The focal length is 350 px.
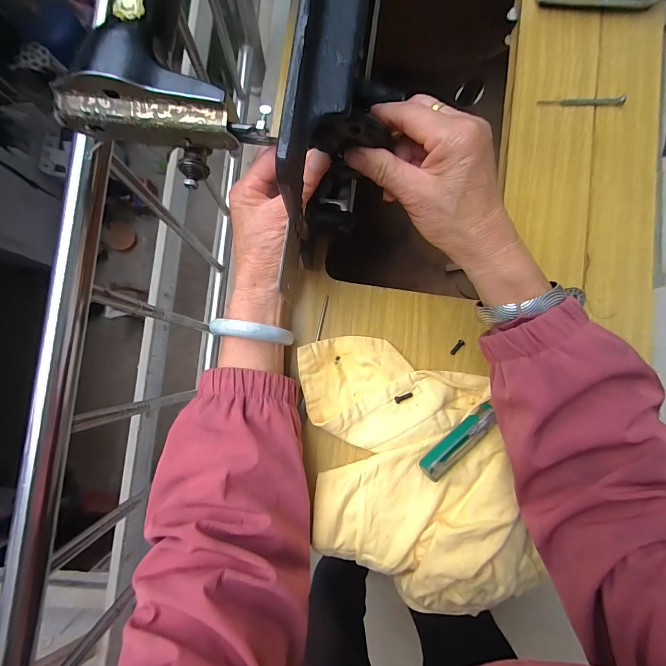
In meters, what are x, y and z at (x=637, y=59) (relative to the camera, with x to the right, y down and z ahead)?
(0.353, -0.316, 0.401)

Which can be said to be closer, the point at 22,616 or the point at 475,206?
the point at 475,206

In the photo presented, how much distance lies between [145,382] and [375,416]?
25.69 inches

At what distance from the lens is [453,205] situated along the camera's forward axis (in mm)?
234

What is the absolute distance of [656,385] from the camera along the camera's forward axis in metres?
0.245

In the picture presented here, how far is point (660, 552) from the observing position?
0.203 meters

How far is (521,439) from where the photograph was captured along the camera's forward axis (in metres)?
0.261

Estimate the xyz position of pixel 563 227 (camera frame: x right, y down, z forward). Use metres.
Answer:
(0.250, -0.114, 0.374)

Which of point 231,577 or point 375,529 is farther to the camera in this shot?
point 375,529

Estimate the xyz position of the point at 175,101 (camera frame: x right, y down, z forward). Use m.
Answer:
(-0.118, -0.173, 0.259)

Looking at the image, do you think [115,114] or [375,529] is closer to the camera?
[115,114]

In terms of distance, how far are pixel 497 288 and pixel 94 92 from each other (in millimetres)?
330

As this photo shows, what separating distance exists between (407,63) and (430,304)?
51.8 centimetres

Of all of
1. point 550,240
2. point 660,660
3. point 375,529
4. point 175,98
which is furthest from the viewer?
point 550,240

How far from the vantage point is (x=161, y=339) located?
2.670 ft

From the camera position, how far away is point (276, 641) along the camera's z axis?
229 mm

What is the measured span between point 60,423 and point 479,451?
0.416 metres

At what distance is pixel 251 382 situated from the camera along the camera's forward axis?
0.280 m

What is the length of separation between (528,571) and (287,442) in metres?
0.262

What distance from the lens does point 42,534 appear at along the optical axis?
34.6cm

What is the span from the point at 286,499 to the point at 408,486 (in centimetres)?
12.1

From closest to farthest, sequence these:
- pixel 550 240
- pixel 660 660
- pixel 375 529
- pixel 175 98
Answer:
pixel 660 660 → pixel 175 98 → pixel 375 529 → pixel 550 240

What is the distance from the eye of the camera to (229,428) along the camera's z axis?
258 mm
